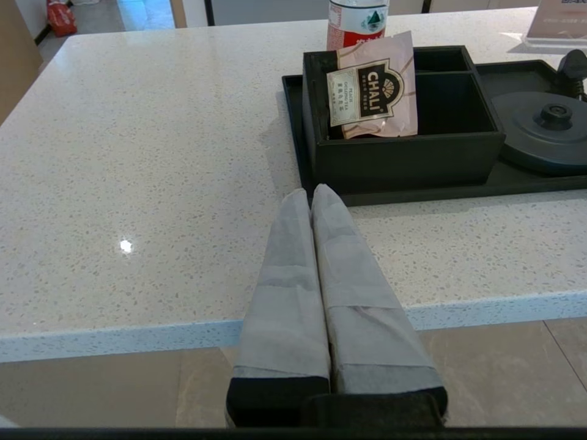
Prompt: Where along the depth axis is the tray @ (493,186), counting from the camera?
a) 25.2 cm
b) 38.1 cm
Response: b) 38.1 cm

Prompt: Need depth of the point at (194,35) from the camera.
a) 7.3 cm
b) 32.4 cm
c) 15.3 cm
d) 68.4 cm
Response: d) 68.4 cm

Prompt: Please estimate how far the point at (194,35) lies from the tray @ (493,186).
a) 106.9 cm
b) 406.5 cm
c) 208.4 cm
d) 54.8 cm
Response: d) 54.8 cm

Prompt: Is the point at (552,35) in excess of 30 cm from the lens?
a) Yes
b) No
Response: a) Yes

